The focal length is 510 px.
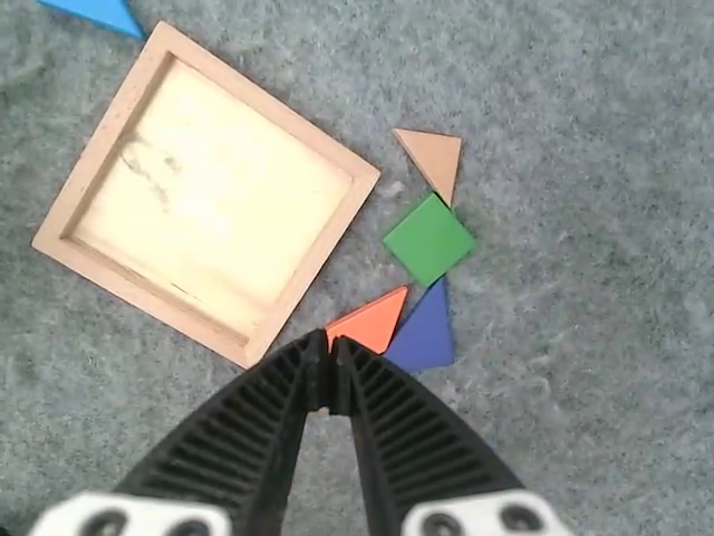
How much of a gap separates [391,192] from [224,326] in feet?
0.369

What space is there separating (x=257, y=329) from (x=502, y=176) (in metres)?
0.154

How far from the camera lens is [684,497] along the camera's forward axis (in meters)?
0.319

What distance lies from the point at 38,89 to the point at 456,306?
23.9 centimetres

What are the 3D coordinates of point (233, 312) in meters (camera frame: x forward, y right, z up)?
(0.267, -0.063, -0.026)

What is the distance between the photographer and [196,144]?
253 millimetres

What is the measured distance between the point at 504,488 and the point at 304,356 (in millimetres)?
53

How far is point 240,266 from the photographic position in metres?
0.264

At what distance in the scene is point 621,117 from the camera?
27.5 centimetres

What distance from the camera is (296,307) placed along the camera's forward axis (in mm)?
273

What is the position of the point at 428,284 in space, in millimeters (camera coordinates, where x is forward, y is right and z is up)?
(274, 41, -11)

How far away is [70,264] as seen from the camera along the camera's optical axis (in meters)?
0.251

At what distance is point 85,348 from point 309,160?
0.501ft

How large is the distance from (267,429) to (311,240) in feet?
0.577

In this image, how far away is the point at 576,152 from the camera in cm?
27.6

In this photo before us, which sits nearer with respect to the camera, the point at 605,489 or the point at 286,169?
the point at 286,169

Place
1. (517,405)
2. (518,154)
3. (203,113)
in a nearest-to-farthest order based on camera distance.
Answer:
(203,113), (518,154), (517,405)

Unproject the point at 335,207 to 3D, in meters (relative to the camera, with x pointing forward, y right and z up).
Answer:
(0.263, -0.009, 0.029)

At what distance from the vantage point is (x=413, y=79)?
0.261m

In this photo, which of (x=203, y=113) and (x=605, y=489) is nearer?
(x=203, y=113)

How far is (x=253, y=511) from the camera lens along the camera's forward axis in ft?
0.256

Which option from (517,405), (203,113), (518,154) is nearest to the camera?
(203,113)
